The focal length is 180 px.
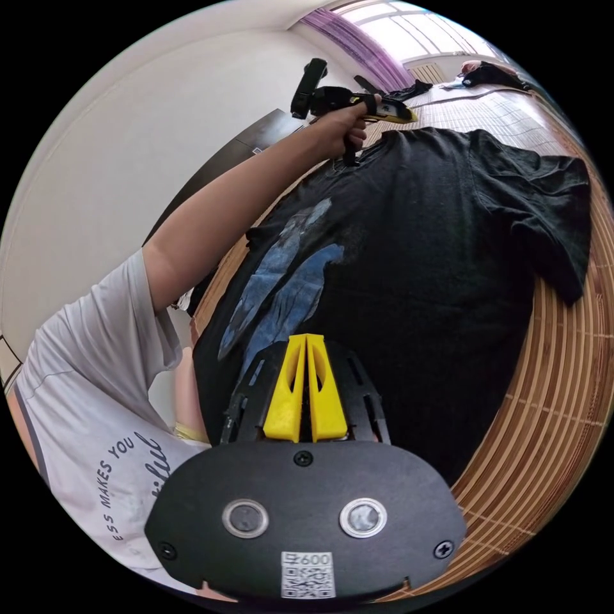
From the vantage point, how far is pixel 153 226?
1.160 metres

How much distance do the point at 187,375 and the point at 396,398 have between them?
2.192ft

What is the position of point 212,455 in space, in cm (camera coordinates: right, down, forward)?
(-2.9, 4.3, 4.1)

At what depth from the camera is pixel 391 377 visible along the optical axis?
6.50 inches

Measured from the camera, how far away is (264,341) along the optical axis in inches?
13.27

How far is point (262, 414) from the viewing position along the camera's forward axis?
6.2 cm

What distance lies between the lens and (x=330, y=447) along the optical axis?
45mm

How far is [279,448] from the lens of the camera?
4.5cm

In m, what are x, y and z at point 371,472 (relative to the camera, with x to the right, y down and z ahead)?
(0.018, 0.044, 0.037)

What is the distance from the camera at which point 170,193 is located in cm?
114.6

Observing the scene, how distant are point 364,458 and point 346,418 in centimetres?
2.0

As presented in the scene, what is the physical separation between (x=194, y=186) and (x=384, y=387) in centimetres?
200.7

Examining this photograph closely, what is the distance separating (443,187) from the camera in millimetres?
196

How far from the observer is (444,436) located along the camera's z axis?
10.5cm

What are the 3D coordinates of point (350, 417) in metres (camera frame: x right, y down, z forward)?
(0.017, 0.038, 0.060)

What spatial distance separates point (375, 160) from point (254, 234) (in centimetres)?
52.1

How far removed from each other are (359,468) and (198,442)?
0.647 m

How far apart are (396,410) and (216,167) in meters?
2.120
